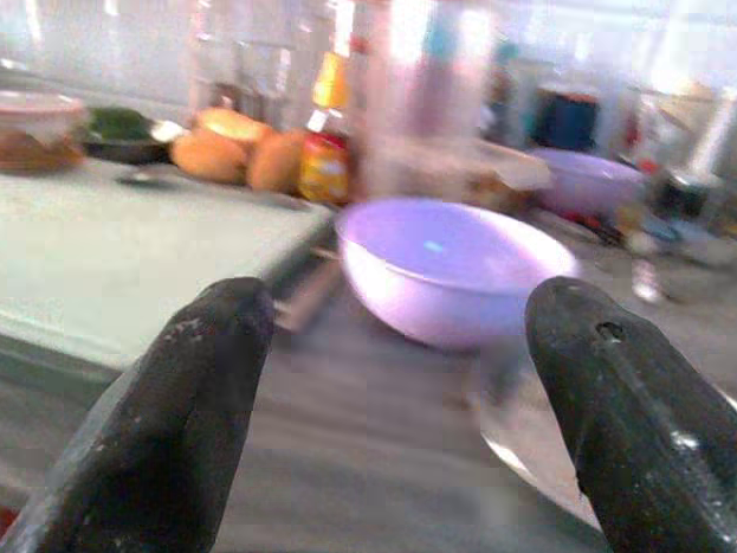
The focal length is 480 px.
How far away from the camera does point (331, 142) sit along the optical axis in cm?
46.3

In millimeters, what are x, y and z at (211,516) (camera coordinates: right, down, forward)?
(-22, 34, 67)

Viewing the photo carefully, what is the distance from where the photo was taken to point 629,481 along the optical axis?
0.063 m

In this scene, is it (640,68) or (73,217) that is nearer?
(73,217)

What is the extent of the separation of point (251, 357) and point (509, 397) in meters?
0.189

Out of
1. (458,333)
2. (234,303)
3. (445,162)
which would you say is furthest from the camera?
(445,162)

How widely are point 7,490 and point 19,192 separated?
29.2cm

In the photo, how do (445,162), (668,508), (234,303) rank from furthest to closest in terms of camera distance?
(445,162), (234,303), (668,508)

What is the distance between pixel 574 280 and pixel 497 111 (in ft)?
2.018

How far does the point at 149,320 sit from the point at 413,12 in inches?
10.90

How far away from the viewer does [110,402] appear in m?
0.061

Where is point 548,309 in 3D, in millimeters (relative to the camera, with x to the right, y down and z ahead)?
(36, 7, 95)

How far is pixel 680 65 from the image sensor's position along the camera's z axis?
2.018 feet

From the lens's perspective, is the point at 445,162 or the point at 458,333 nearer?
the point at 458,333

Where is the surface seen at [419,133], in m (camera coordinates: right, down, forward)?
(0.041, -0.114, 0.384)

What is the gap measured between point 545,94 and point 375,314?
49.8cm

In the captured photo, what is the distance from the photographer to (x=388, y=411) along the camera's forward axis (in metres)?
0.239

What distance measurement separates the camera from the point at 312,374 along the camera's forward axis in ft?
0.844

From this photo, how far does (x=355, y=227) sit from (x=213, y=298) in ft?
0.763

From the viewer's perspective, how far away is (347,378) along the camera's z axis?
258 mm

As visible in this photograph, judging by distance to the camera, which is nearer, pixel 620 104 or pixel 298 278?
pixel 298 278

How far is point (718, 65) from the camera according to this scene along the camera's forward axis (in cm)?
60.9

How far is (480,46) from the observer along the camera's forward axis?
36.9cm
